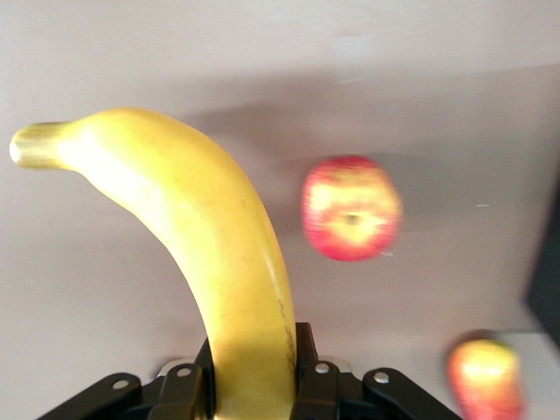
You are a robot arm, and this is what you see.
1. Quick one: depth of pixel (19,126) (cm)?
27.7 cm.
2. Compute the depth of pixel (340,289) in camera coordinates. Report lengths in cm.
32.8 cm.
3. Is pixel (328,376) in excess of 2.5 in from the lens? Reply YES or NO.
YES.
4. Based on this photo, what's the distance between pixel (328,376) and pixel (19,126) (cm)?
30.7 cm.
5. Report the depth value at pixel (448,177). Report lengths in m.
0.274 m.
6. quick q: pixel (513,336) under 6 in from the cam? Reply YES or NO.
NO.
